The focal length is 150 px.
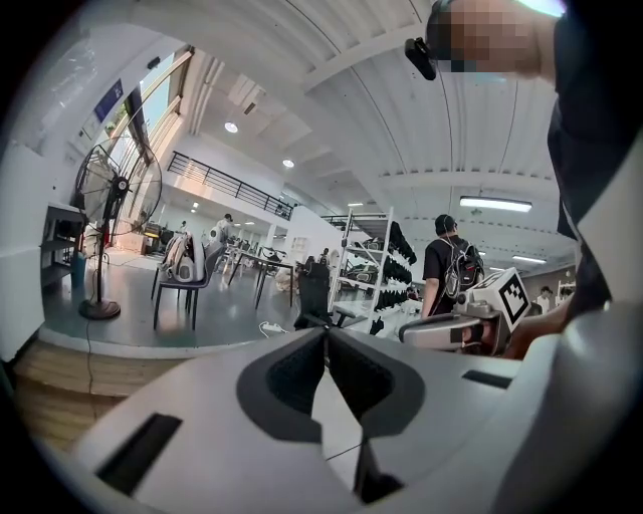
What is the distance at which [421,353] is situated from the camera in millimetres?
63

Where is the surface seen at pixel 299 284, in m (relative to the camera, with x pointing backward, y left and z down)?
(-1.512, 0.257, 0.306)

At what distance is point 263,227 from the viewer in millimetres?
6642

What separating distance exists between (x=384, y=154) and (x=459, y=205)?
1930mm

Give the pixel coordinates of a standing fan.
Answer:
[114, 191]

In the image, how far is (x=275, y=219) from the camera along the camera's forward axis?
21.870ft

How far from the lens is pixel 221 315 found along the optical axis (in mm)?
1443

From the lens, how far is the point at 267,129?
407.9 cm

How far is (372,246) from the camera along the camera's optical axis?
1971 millimetres

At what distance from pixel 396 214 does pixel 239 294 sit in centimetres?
387.7

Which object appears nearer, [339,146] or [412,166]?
[339,146]

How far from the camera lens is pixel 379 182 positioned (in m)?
2.451

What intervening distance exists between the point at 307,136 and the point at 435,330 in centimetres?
573.3

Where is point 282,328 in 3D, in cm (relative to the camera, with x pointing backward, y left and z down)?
(-160.8, 48.7, 85.7)

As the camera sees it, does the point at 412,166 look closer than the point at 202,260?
No

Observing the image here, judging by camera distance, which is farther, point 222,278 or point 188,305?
point 222,278

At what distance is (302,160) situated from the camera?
5.378 meters

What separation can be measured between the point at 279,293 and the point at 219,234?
6.265 feet
